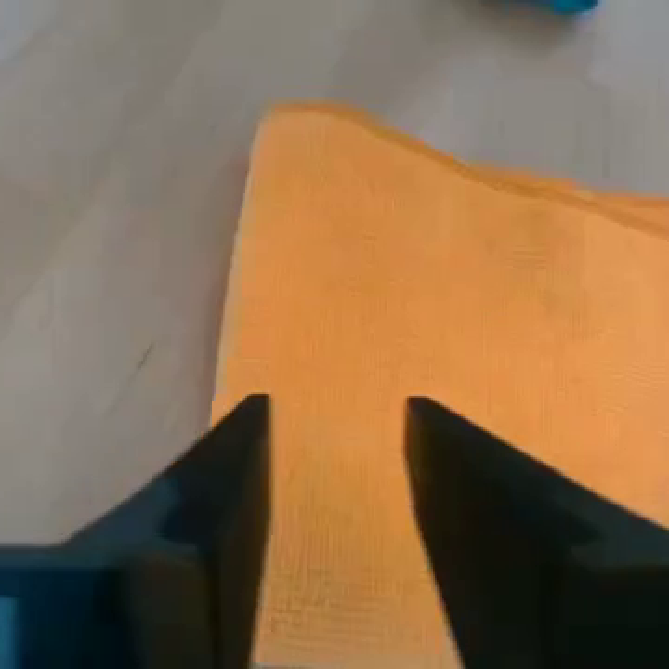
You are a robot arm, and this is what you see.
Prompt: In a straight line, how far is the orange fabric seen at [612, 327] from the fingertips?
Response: 13.6 cm

